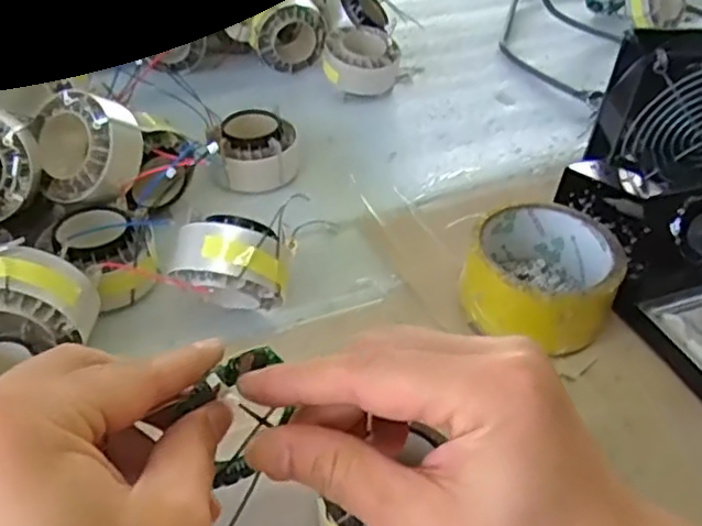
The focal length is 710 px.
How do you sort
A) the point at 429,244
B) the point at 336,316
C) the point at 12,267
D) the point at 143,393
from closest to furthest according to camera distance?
the point at 143,393 → the point at 12,267 → the point at 336,316 → the point at 429,244

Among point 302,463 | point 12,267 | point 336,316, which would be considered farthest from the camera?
point 336,316

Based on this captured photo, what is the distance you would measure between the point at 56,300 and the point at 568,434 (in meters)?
0.251

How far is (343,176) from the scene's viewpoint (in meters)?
0.534

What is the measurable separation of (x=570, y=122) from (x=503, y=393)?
454 millimetres

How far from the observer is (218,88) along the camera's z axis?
64.5 cm

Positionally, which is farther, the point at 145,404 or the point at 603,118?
the point at 603,118

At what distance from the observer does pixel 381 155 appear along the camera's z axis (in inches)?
22.14

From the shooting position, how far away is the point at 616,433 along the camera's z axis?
0.361 metres

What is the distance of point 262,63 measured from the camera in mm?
663

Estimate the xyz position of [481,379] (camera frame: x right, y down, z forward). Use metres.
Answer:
(0.039, 0.035, 0.213)

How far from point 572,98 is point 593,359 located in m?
0.325

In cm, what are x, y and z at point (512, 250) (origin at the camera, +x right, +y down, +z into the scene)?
(10.2, -0.8, 44.8)

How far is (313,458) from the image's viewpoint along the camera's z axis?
0.776 ft

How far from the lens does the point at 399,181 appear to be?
0.530 metres

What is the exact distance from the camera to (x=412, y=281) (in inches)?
17.53

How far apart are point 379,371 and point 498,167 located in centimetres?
35.6

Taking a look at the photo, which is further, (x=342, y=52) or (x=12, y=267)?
(x=342, y=52)

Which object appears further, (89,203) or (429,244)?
(429,244)

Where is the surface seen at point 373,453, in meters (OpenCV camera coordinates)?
(0.007, 0.063, 0.233)

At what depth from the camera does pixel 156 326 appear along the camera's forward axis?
16.22 inches

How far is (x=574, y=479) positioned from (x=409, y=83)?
509 mm

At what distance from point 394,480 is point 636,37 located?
0.366 m
